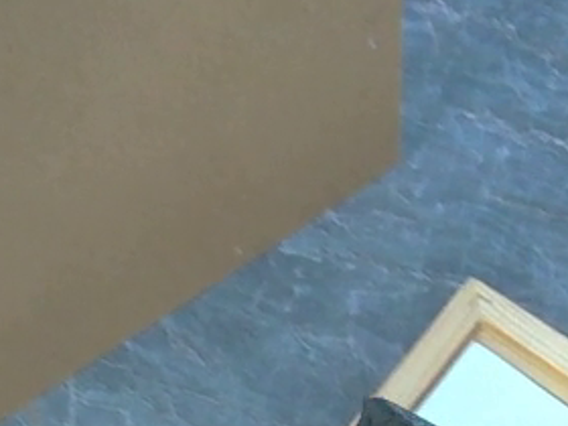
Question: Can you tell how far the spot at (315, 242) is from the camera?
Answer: 44.2 cm

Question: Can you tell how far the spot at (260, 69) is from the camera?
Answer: 34.2 cm

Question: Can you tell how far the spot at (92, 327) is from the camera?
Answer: 39.6 cm

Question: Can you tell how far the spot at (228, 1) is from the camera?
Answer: 30.6 cm

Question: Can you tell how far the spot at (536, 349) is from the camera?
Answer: 40.4 cm

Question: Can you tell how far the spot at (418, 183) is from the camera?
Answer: 45.5 cm

